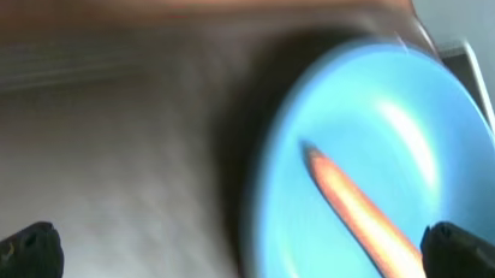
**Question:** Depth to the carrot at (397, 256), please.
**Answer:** 234 millimeters

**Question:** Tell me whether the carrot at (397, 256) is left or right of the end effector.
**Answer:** right

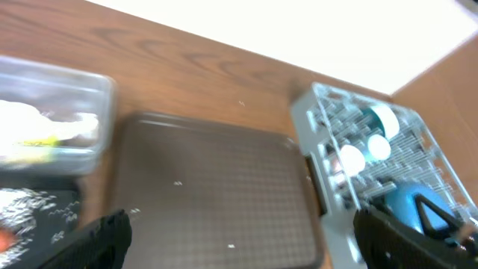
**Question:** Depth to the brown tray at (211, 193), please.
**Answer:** 451 millimeters

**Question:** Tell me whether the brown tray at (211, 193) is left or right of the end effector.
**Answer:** left

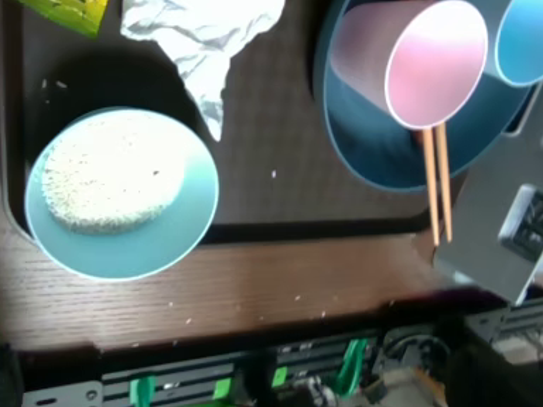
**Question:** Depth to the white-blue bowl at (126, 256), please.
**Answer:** 323 millimeters

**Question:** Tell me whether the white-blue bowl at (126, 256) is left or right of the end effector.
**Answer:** left

